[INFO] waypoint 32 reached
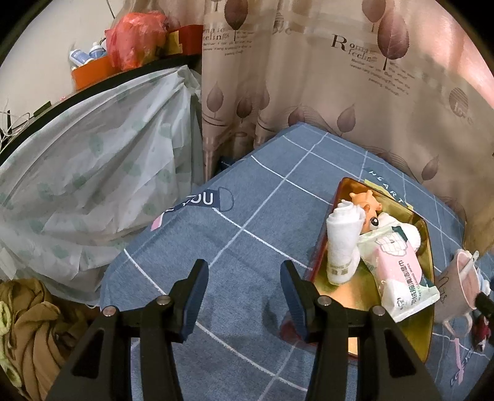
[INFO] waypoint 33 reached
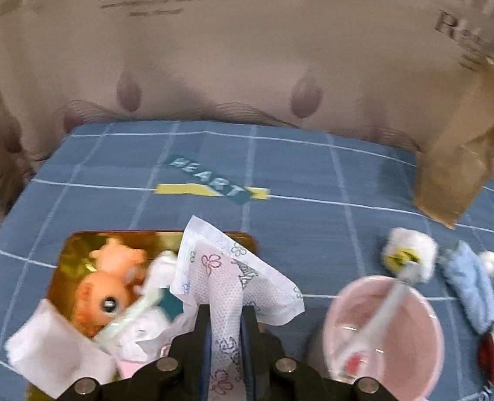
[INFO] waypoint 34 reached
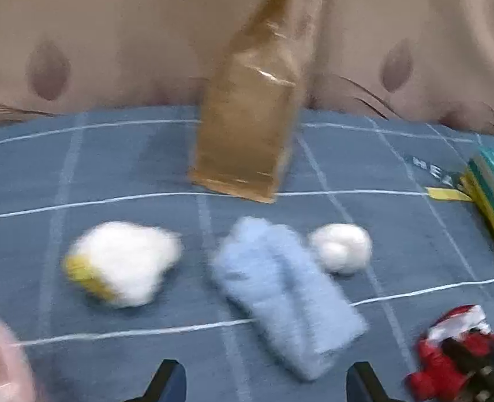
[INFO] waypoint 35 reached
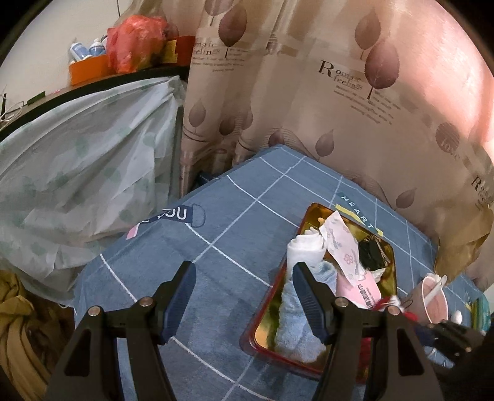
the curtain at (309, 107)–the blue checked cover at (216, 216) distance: 16 inches
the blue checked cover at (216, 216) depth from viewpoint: 11 inches
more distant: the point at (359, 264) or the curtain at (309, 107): the curtain at (309, 107)
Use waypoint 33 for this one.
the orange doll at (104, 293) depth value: 7 inches
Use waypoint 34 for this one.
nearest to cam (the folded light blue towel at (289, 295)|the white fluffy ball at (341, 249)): the folded light blue towel
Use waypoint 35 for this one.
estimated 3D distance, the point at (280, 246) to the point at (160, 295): 9 inches
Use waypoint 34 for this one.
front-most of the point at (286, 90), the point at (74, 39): the point at (286, 90)
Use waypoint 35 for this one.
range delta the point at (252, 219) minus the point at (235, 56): -4 inches
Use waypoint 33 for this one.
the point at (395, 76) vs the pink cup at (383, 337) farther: the point at (395, 76)
